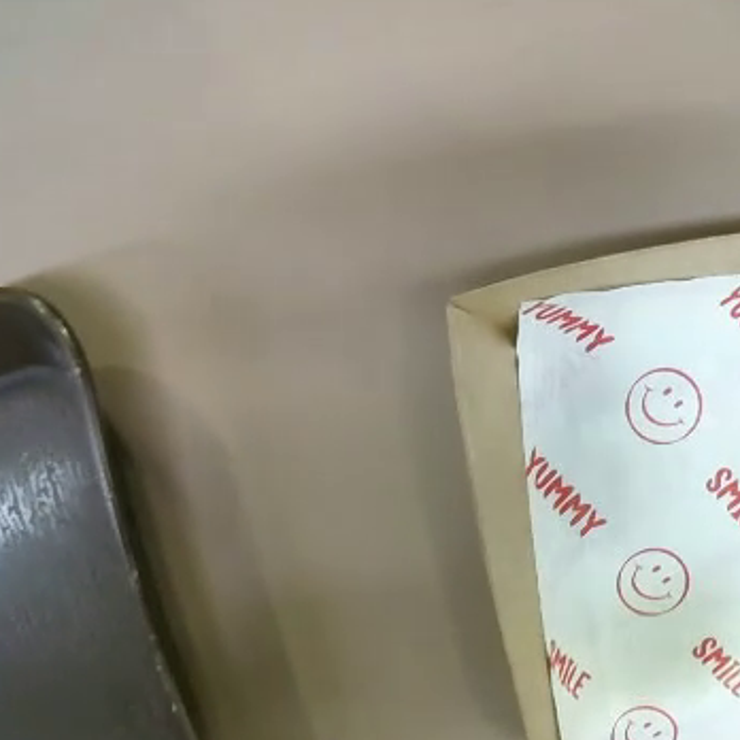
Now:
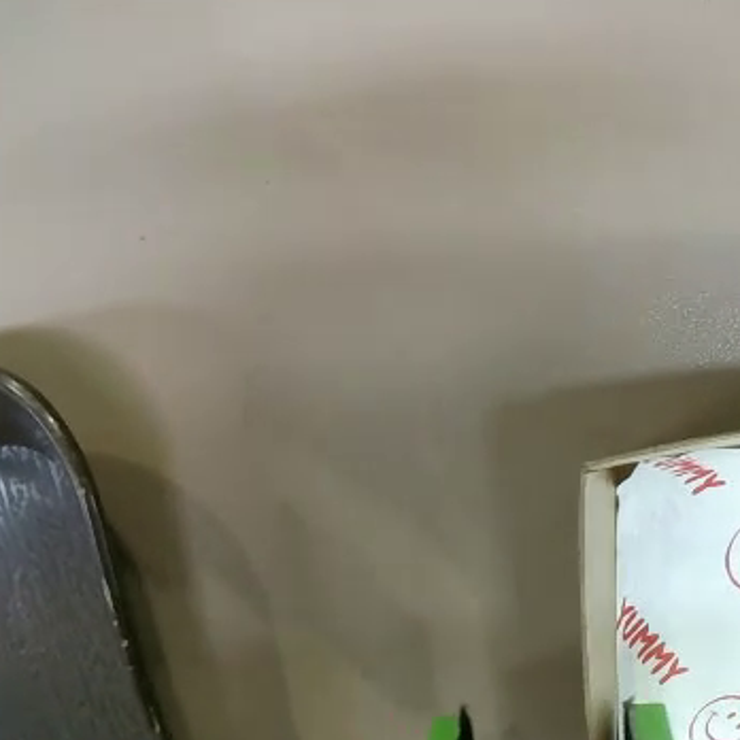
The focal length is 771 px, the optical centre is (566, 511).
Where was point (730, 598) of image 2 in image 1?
[636, 449]
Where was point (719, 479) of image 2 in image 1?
[608, 334]
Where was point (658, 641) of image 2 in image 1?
[573, 492]
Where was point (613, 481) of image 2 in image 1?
[503, 336]
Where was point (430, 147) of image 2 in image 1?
[343, 93]
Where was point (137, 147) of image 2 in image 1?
[124, 123]
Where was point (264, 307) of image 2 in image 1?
[224, 232]
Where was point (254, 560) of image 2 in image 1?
[225, 442]
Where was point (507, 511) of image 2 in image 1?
[427, 380]
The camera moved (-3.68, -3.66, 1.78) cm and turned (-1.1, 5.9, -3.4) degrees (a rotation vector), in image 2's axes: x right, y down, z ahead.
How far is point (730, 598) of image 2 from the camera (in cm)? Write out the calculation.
Same point in image 1: (636, 449)
Lens distortion: small
Without the rotation = (636, 449) rotated by (1.1, -5.9, 3.4) degrees = (560, 436)
Disparity in x = 560 - 730 = -170 px
Pixels from centre = 560 - 566 = -6 px
Depth = (focal length × move right - pixels from centre × move ahead) / disparity = (771 × (-3.68) - (-6) × 1.78) / (-170) = (-2837.28 - (-10.68)) / (-170) = -2826.6 / (-170) = 16.6 cm
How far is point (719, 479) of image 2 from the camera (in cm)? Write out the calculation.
Same point in image 1: (608, 334)
Lens distortion: small
Without the rotation = (608, 334) rotated by (1.1, -5.9, 3.4) degrees = (539, 319)
Disparity in x = 539 - 719 = -180 px
Pixels from centre = 539 - 566 = -27 px
Depth = (focal length × move right - pixels from centre × move ahead) / disparity = (771 × (-3.68) - (-27) × 1.78) / (-180) = (-2837.28 - (-48.06)) / (-180) = -2789.22 / (-180) = 15.5 cm
